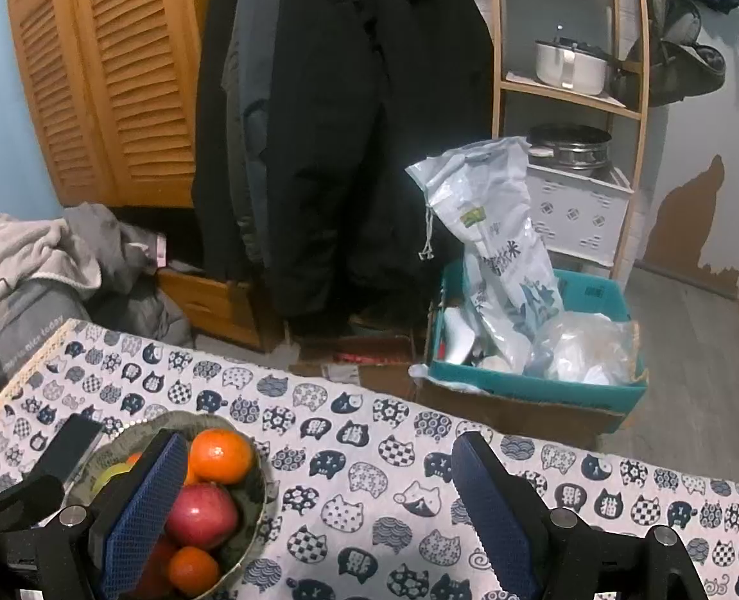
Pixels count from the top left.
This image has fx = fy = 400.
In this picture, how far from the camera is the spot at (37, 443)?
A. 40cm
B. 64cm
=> A
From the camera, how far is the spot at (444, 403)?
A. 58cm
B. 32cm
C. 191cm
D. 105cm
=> A
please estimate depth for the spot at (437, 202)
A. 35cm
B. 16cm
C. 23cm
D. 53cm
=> D
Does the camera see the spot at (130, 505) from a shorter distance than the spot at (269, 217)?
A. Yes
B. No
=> A
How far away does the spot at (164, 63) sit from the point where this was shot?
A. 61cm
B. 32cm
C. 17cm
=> A
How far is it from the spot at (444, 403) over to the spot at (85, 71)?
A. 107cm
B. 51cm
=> A
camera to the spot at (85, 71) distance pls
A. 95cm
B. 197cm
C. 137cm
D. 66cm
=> D
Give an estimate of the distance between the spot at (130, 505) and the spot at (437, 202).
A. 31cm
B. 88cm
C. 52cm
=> C
